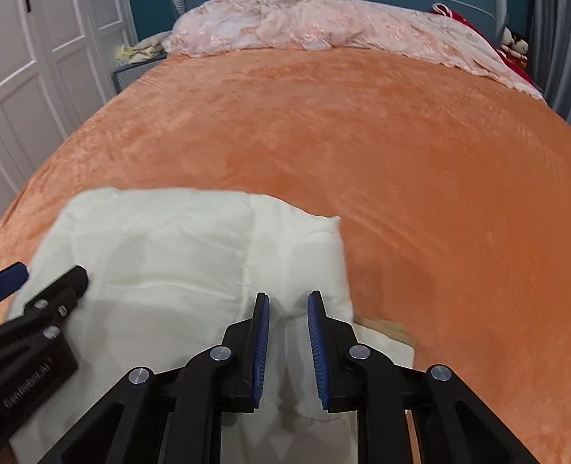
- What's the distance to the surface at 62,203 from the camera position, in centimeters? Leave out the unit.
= 30.5
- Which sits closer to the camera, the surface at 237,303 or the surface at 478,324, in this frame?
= surface at 237,303
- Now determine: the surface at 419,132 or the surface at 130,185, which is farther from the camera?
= surface at 419,132
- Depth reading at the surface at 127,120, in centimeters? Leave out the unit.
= 47.0
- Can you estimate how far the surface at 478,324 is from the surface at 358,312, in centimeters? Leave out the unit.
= 11.1
